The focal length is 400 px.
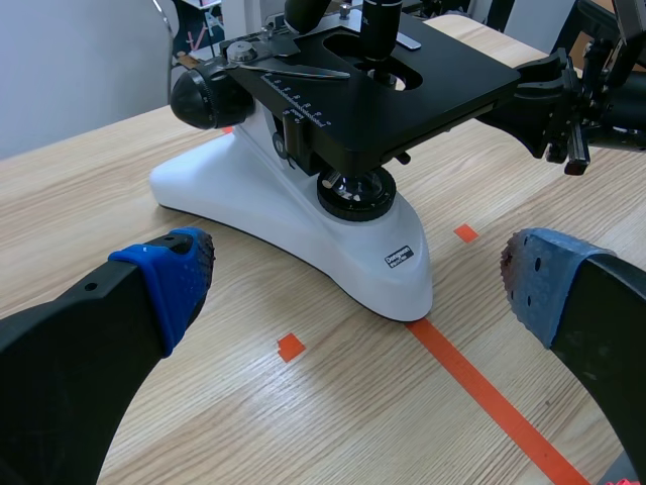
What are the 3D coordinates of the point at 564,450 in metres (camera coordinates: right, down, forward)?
(0.172, 0.144, 0.283)

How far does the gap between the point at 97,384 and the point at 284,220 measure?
0.890 ft

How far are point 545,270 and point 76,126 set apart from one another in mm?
1474

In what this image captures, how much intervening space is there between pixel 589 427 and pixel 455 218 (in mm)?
220

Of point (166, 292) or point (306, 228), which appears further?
point (306, 228)

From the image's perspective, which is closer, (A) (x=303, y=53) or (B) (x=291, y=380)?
(A) (x=303, y=53)

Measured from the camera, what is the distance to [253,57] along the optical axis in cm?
26.3

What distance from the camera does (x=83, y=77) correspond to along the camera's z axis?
117.2cm

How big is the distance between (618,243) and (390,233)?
268mm

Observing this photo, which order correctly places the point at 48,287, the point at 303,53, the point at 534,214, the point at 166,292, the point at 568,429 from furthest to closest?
the point at 534,214, the point at 48,287, the point at 568,429, the point at 303,53, the point at 166,292

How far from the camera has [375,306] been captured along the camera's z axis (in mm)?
326

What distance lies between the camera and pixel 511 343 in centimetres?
33.5

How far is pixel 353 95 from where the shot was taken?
0.759 ft

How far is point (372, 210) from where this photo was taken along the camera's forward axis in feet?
1.03

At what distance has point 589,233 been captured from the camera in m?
0.42

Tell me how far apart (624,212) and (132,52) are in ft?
4.46

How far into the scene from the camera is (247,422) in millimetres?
288

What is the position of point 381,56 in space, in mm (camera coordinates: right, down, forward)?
(36, -127, 259)

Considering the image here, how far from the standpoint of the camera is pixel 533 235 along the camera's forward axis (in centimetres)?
10.2

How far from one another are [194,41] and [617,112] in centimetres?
124.5

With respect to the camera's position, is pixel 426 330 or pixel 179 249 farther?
pixel 426 330

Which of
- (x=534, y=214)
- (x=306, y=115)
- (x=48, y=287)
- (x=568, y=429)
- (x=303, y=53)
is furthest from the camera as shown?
(x=534, y=214)

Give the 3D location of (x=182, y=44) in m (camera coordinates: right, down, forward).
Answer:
(-0.448, -0.635, 1.220)
